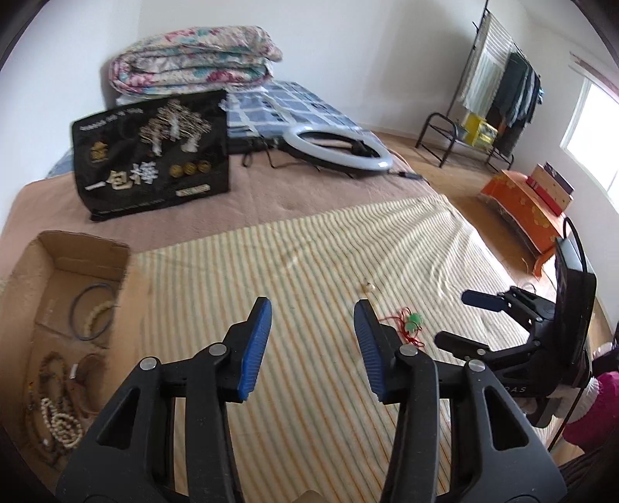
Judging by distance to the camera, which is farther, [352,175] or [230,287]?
[352,175]

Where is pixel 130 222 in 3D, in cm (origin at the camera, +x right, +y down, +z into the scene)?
(-24.7, -2.9, 25.9)

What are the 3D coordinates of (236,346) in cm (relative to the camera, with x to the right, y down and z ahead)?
(-2.8, 3.9, 8.2)

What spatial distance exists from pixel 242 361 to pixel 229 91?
1.08 meters

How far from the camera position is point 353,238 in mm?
320

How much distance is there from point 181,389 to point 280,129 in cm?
63.1

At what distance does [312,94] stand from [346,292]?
112.3 centimetres

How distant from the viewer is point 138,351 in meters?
0.16

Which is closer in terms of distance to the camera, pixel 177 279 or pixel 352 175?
pixel 177 279

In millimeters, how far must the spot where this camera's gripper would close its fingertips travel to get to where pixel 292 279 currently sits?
126

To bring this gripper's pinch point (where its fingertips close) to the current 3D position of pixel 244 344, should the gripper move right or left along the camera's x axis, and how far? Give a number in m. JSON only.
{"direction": "left", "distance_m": 0.025}

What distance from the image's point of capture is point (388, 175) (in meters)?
0.49

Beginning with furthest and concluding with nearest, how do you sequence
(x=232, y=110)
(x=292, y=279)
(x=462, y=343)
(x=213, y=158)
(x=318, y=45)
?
(x=318, y=45)
(x=232, y=110)
(x=213, y=158)
(x=292, y=279)
(x=462, y=343)

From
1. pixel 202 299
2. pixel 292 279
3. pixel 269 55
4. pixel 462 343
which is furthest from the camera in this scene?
pixel 269 55

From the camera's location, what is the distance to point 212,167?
29.8 centimetres

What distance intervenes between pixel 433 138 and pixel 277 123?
6.487 ft

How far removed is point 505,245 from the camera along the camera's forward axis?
1.08 m

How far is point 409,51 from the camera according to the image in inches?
51.04

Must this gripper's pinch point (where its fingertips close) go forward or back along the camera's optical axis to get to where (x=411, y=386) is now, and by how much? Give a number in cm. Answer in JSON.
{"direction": "back", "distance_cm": 7.3}

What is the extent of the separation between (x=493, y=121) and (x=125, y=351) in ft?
9.10

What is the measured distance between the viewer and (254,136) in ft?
1.42

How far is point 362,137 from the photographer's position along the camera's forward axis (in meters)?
0.57

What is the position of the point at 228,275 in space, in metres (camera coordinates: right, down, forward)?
(-0.086, 0.033, 0.240)

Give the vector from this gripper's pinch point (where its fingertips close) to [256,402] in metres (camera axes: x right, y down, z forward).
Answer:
(-0.044, 0.096, 0.030)

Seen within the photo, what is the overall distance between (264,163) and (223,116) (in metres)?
0.15

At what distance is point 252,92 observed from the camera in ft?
2.87

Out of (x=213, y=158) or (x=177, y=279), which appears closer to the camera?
(x=177, y=279)
